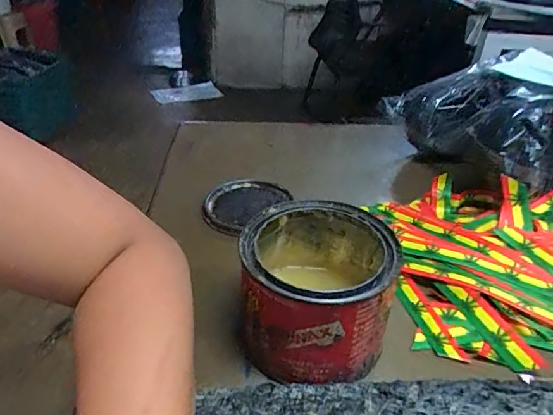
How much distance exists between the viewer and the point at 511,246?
1.340 ft

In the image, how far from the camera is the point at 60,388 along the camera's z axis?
120.4 cm

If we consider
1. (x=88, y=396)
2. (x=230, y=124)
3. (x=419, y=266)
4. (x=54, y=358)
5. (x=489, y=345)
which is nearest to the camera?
(x=88, y=396)

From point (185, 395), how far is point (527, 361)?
23.3 cm

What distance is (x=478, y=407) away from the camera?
29.0 centimetres

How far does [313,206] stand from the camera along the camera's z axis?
350 mm

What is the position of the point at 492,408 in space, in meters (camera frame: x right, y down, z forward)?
(0.134, 0.125, 0.290)

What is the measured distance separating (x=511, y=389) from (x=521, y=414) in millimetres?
16

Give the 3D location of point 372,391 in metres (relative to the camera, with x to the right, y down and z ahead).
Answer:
(0.062, 0.117, 0.298)

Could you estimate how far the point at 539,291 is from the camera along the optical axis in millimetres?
373

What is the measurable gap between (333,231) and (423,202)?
0.16m

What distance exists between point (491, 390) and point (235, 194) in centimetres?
31.7

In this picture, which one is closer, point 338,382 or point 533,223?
point 338,382

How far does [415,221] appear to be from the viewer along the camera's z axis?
0.45m

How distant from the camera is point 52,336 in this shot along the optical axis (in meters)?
1.23

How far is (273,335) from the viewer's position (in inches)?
11.70

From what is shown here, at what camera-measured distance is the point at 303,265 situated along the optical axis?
1.280ft

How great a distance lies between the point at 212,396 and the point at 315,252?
0.460 feet

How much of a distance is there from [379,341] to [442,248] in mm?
137

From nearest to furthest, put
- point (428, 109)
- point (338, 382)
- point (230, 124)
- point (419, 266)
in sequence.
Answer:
point (338, 382)
point (419, 266)
point (428, 109)
point (230, 124)

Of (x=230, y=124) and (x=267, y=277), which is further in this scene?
(x=230, y=124)

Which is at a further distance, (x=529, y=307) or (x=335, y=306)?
(x=529, y=307)

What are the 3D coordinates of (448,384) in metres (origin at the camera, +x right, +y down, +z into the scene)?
(0.111, 0.115, 0.303)
